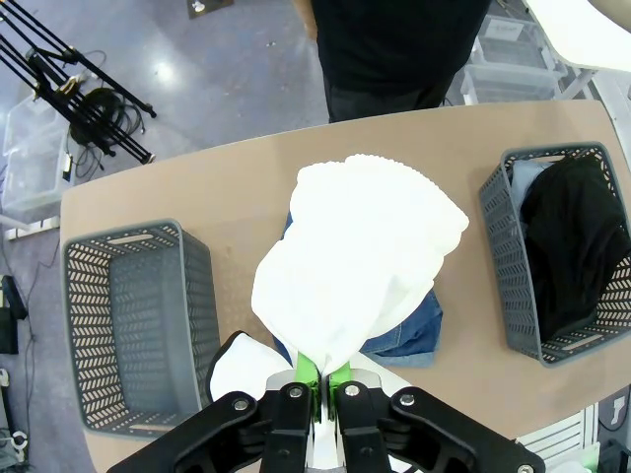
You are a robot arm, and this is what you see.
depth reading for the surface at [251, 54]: 65.3 in
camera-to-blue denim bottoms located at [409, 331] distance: 18.5 in
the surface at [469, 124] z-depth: 22.6 in
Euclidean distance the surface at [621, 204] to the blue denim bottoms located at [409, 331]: 15.6 in
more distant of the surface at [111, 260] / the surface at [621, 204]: The surface at [111, 260]
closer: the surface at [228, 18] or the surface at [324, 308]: The surface at [324, 308]
